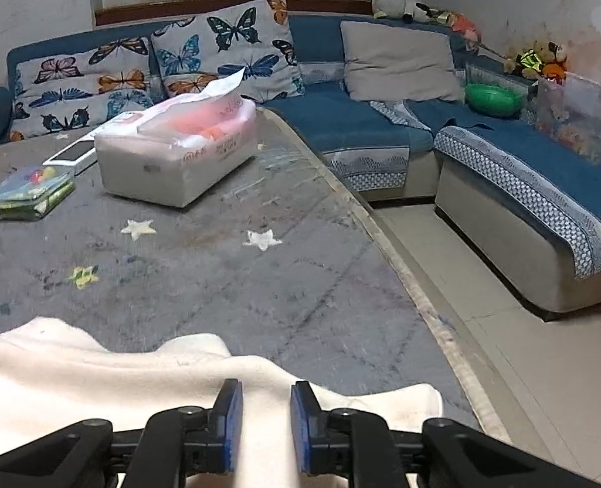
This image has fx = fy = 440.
Query: Tell me whether the star-patterned table near <206, 268> is closer to the camera than the sofa near <382, 128>.
Result: yep
Query: Tell me the distance from the camera to the cream garment near <30, 385>.
Result: 14.9 cm
Query: Estimate the true distance between the sofa near <382, 128> and the cream garment near <30, 385>.
Result: 154.3 cm
Query: Distance of the point at <394, 65> from the lens?
Result: 194.0 cm
